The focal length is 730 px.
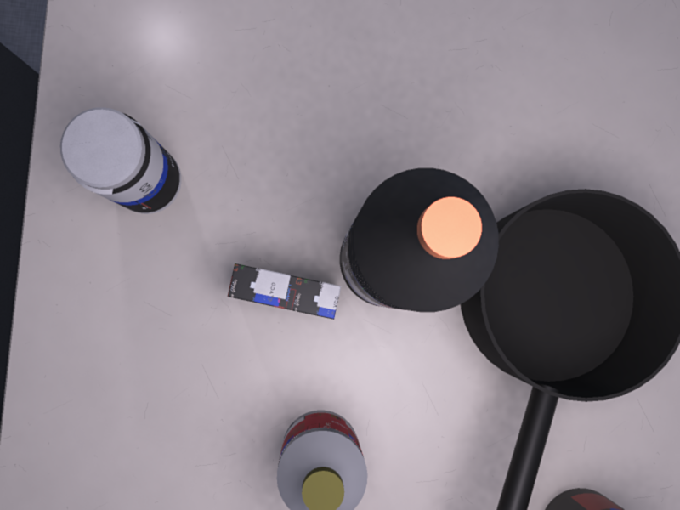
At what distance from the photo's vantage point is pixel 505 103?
684 mm

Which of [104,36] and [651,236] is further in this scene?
[104,36]

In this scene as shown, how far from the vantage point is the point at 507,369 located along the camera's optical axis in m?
0.597

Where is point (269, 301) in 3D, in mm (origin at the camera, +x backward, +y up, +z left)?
(-592, -38, 58)

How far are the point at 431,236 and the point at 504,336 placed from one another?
13.20 inches

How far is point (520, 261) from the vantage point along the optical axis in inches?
26.43

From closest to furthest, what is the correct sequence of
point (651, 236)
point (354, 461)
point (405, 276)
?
point (405, 276) < point (354, 461) < point (651, 236)

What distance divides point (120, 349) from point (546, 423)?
0.374m

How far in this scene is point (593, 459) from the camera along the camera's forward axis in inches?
26.28

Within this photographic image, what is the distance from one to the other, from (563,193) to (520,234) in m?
0.095

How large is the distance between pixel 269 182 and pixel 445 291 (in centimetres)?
29.8

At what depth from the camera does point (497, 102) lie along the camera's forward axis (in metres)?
0.683

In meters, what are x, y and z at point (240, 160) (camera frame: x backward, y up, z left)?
(-0.671, 0.088, 0.092)

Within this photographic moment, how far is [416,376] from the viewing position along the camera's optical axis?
2.183 feet

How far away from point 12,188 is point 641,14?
1086 millimetres

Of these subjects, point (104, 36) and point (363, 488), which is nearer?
point (363, 488)

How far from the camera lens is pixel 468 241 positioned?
0.360 m

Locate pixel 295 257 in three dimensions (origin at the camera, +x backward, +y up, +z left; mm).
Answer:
(-667, -3, 41)

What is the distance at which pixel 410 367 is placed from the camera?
2.184 feet

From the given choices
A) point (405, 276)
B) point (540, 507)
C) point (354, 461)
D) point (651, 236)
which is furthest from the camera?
point (540, 507)

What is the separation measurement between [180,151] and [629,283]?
0.433 meters

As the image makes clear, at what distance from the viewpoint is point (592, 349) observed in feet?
2.195

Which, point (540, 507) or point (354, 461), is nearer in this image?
point (354, 461)
